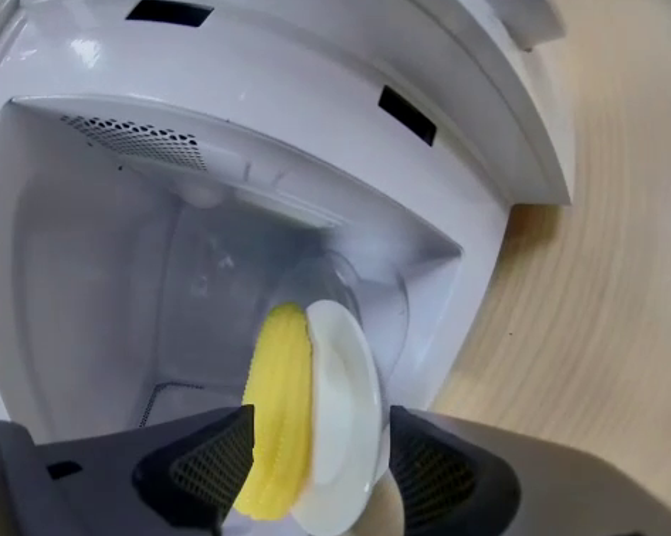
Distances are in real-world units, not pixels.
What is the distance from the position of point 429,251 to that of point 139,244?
9.92 inches

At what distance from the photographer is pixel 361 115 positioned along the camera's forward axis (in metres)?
0.056

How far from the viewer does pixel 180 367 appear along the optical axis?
254mm

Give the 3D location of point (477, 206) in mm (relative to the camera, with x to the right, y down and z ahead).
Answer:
(59, -27, 81)

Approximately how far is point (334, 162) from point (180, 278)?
0.285 metres

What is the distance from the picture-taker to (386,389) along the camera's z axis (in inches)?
3.94

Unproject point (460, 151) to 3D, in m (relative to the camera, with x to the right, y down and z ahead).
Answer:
(0.047, -0.045, 0.073)

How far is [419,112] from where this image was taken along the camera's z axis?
0.064 meters

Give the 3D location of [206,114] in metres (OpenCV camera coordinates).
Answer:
(-0.032, -0.041, 0.044)

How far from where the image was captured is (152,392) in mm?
210

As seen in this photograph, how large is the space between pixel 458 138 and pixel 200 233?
0.288 metres

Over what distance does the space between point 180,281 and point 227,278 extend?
0.065 metres

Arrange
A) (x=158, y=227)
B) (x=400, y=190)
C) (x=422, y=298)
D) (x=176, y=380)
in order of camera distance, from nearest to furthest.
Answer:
(x=400, y=190) → (x=422, y=298) → (x=158, y=227) → (x=176, y=380)

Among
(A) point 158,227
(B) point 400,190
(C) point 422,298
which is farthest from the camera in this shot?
(A) point 158,227

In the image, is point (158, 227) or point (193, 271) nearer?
point (158, 227)

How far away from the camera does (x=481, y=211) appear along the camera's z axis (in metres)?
0.083

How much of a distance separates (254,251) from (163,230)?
0.119 m

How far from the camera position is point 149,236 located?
18.5 centimetres

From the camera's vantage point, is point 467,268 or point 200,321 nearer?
point 467,268

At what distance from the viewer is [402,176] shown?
0.067 metres

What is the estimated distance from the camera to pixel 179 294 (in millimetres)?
250

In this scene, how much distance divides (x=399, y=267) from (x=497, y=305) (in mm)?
59

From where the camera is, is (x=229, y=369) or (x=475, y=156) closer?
(x=475, y=156)
